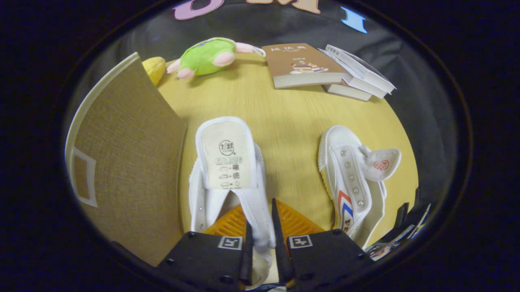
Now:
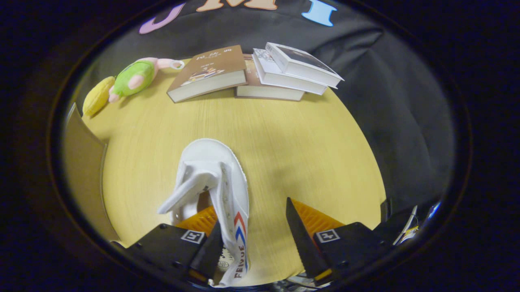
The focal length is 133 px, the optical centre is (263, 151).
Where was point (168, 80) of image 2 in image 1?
[245, 66]
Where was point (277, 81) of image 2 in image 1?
[358, 85]
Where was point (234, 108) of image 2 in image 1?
[330, 102]
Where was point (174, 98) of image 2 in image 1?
[277, 84]
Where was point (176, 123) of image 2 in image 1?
[289, 109]
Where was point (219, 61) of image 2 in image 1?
[309, 58]
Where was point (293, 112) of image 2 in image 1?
[367, 111]
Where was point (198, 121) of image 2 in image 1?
[309, 110]
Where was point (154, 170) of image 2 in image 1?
[280, 153]
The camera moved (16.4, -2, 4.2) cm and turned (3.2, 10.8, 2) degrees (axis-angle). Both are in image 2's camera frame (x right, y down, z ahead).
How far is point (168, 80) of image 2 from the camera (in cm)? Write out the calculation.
In image 1: (245, 66)
Lens distortion: too large to triangulate
Estimated depth: about 25.2 cm
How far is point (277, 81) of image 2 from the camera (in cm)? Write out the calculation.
In image 1: (358, 85)
Lens distortion: too large to triangulate
Estimated depth: about 25.4 cm
